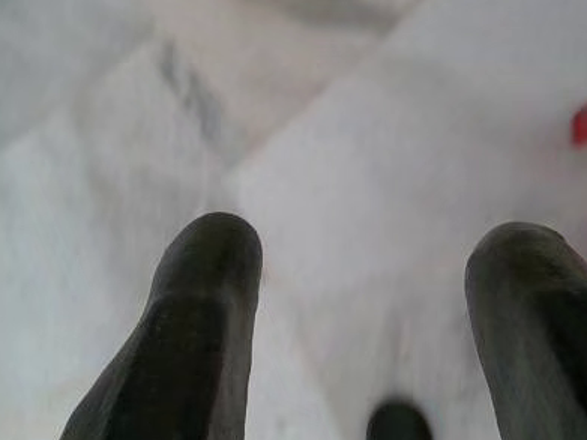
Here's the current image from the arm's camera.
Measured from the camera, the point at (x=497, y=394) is 0.091 m away.
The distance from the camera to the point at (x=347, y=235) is 0.681 m.
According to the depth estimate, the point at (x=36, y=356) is 0.688 m from the camera.
